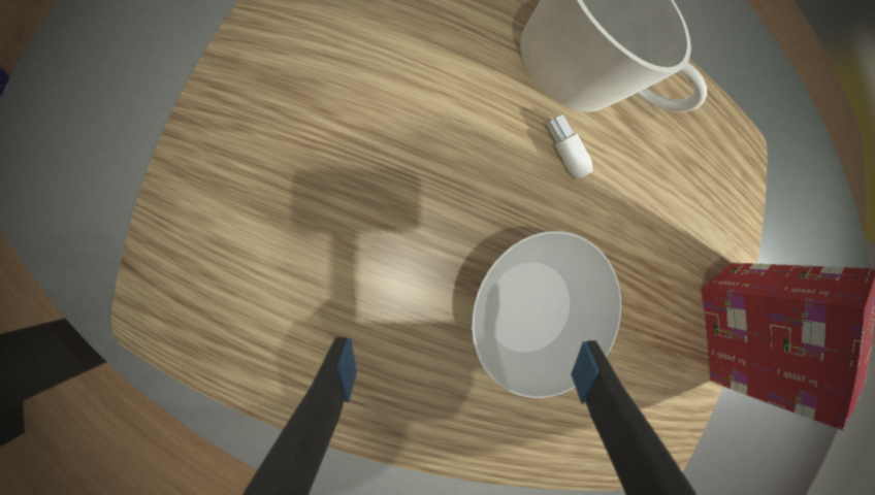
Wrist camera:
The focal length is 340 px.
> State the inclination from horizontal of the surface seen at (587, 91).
87°.
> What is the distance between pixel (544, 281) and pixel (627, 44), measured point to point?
188 mm.
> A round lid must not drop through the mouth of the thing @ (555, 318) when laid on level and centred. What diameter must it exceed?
88 mm.
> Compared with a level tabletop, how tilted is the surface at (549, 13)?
88°.
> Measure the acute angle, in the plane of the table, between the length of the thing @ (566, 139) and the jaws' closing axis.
59°.
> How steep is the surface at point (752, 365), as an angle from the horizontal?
90°.
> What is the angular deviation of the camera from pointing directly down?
9°.
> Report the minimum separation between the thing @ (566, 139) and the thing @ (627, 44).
13 mm.
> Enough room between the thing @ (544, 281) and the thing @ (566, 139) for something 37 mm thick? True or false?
True.
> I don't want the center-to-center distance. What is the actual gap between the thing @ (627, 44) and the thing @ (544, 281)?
91 mm.
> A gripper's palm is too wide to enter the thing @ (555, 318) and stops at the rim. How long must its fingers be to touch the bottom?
31 mm.
